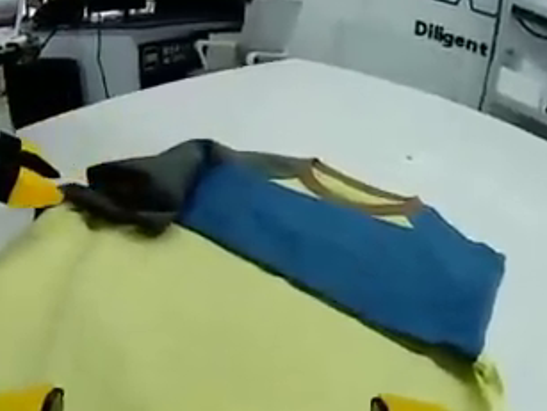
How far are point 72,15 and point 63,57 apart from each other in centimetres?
41.0

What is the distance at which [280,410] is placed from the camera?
0.560 feet

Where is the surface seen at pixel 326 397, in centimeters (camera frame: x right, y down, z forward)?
(3.2, 10.1, 18.0)

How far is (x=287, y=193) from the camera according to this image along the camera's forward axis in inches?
13.75

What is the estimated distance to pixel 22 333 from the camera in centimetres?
17.4

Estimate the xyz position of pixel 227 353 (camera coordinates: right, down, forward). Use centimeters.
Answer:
(-2.4, 8.2, 19.7)

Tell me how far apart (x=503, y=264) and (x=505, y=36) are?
1947mm

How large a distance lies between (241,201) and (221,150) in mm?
97

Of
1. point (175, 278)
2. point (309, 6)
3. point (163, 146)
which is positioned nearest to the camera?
point (175, 278)

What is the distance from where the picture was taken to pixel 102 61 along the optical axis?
2043 mm

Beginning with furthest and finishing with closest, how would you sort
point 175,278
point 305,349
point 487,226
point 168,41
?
1. point 168,41
2. point 487,226
3. point 175,278
4. point 305,349

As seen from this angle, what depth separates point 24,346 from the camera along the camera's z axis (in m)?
0.168

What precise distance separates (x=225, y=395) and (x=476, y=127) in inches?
31.45

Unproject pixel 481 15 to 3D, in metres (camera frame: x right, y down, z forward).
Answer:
(1.460, -1.275, 2.024)

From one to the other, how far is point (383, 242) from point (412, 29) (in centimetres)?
253.7

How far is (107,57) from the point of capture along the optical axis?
2016mm

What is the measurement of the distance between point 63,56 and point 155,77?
0.764 metres

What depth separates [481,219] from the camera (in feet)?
1.242

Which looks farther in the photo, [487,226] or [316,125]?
[316,125]

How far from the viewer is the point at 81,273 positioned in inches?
8.86

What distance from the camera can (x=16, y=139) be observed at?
26.0cm

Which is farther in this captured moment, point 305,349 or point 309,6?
point 309,6

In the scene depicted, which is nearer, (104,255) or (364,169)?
(104,255)
